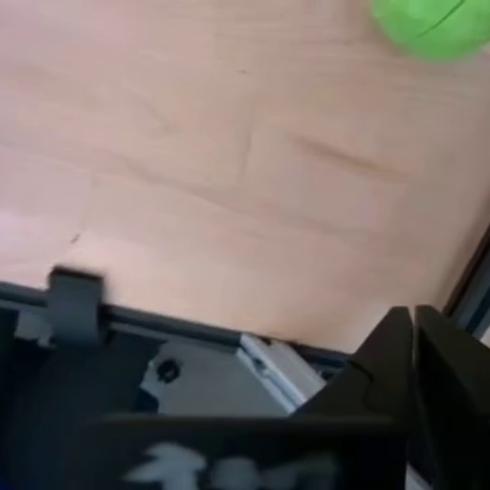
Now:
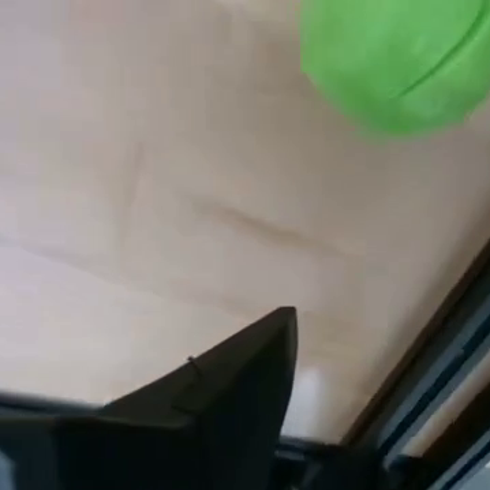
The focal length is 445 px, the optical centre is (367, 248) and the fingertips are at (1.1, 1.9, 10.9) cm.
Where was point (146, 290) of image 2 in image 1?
[259, 218]
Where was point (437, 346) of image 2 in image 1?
out of view
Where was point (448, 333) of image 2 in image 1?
out of view
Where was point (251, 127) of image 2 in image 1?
[332, 72]
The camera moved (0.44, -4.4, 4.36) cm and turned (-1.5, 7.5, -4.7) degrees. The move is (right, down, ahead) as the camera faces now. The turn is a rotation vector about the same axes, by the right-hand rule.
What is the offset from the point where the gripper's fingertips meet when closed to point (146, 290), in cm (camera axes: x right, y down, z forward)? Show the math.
Same point in image 1: (259, 218)
Lens distortion: small
Corrected for the turn = (259, 218) rotated by (1.5, -7.5, 4.7) degrees = (198, 193)
Disparity in y = 193 − 290 = -97 px
Pixels from centre = 193 − 248 = -55 px
Depth = (focal length × move down − pixels from centre × move ahead) / disparity = (445 × (-4.4) − (-55) × 4.36) / (-97) = (-1958 − (-239.8)) / (-97) = -1718.2 / (-97) = 17.7 cm
Right of the camera = (x − centre x) × depth / focal length = (146 − 367) × 17.7 / 445 = -8.8 cm
Down from the camera = (y − centre y) × depth / focal length = (290 − 248) × 17.7 / 445 = 1.7 cm
From the fingertips = (right, down, depth) − fingertips = (-8.8, 1.7, 17.7) − (1.1, 1.9, 10.9) = (-9.9, -0.2, 6.8) cm
Is that point where the fingertips would close? no
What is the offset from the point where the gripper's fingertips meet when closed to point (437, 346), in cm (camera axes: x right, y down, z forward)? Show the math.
Same point in image 1: out of view, so can't triangulate
Depth ≈ 20.3 cm
Right of the camera = (x − centre x) × depth / focal length = (437 − 367) × 20.3 / 445 = 3.2 cm
Down from the camera = (y − centre y) × depth / focal length = (346 − 248) × 20.3 / 445 = 4.5 cm
From the fingertips = (right, down, depth) − fingertips = (3.2, 4.5, 20.3) − (1.1, 1.9, 10.9) = (2.1, 2.6, 9.4) cm
Is that point where the fingertips would close? no
